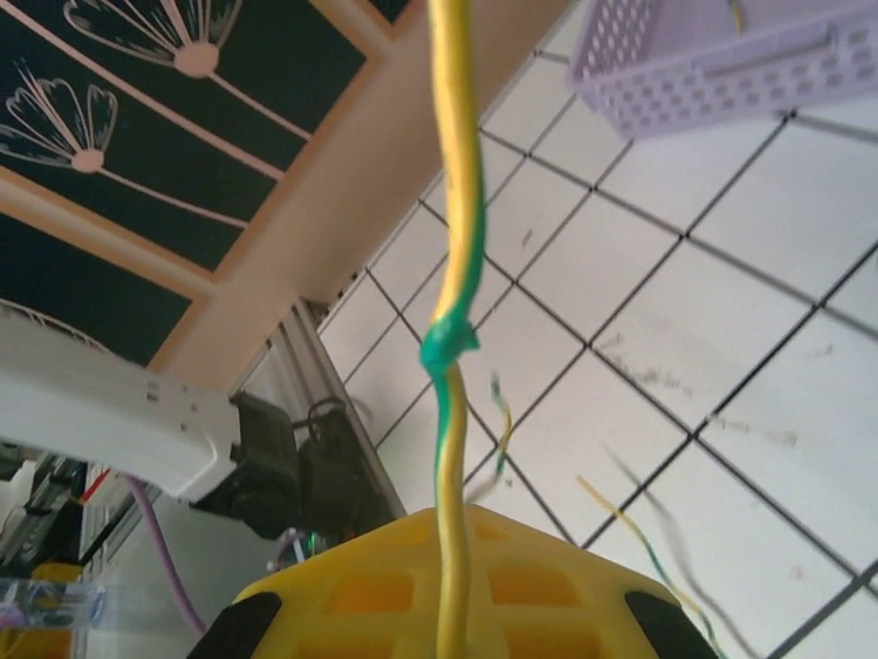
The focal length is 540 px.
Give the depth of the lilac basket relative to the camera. I'd say 33.9 centimeters.
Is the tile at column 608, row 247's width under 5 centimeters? No
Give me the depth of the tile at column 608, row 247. The tile at column 608, row 247 sits about 41.4 centimeters away.
